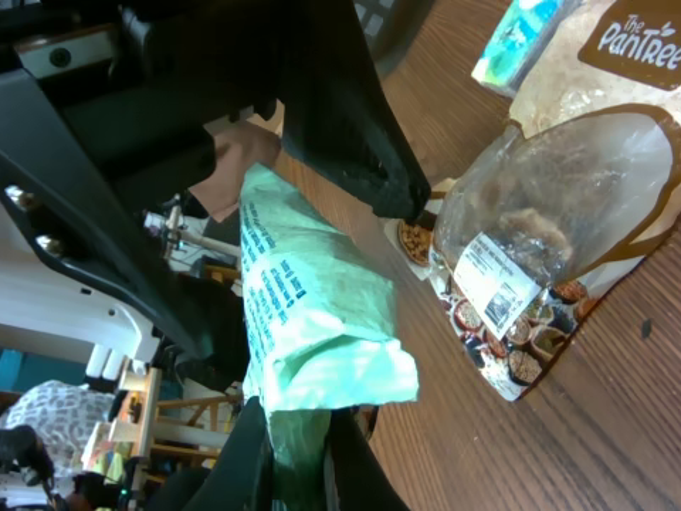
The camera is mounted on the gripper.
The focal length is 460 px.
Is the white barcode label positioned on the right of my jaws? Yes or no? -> yes
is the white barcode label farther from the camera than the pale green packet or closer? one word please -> farther
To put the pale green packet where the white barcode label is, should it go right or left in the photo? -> right
